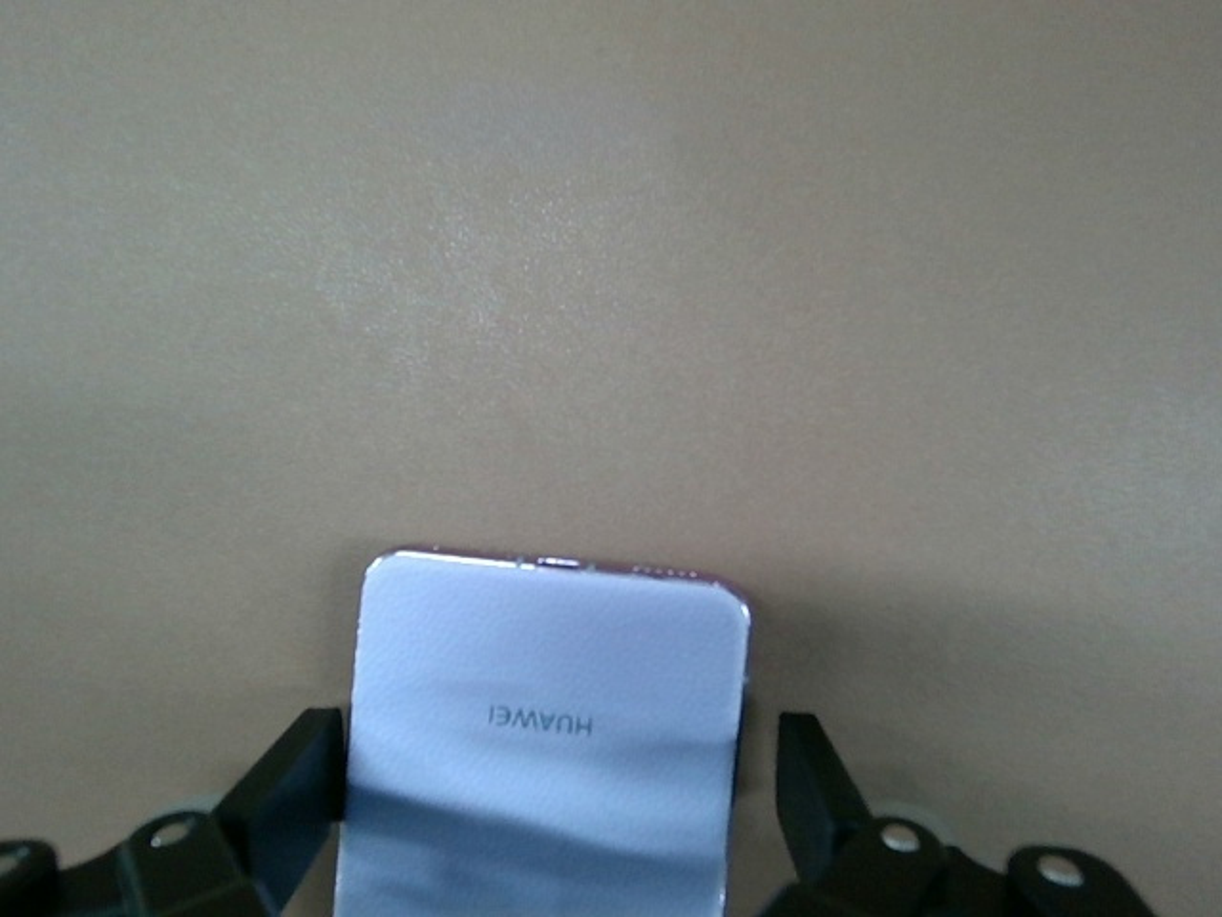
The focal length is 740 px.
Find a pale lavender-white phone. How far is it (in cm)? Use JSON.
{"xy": [548, 702], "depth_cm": 14.3}
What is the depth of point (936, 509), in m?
0.16
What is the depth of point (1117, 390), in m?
0.16
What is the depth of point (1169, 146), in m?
0.16
